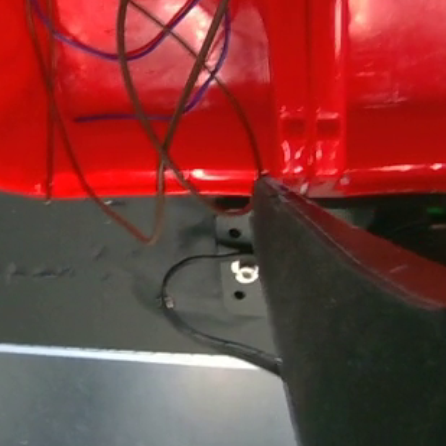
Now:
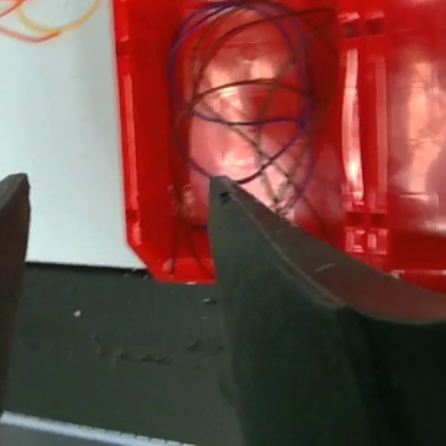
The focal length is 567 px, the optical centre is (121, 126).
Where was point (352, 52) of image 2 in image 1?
out of view
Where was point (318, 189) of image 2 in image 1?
[240, 58]
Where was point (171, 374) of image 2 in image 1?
[77, 286]
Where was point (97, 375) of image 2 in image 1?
out of view
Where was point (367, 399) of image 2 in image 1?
on the gripper
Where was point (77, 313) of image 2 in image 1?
out of view
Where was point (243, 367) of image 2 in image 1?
on the gripper
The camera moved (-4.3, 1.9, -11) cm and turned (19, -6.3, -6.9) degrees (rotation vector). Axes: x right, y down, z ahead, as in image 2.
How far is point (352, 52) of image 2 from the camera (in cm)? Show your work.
Same point in image 1: out of view, so can't triangulate
Depth by eye ≈ 25.6 cm
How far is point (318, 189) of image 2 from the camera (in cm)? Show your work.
Same point in image 1: (240, 58)
Lens distortion: small
Corrected for the turn = (240, 58) rotated by (-19, 6.3, 6.9) degrees = (306, 269)
Parallax in y = 269 - 189 = 80 px
Pixels from centre = 269 - 126 = 143 px
Depth = (focal length * move down - pixels from centre * move ahead) / parallax = (567 * 1.9 - 143 * (-11)) / 80 = (1077.3 - (-1573)) / 80 = 2650.3 / 80 = 33.1 cm
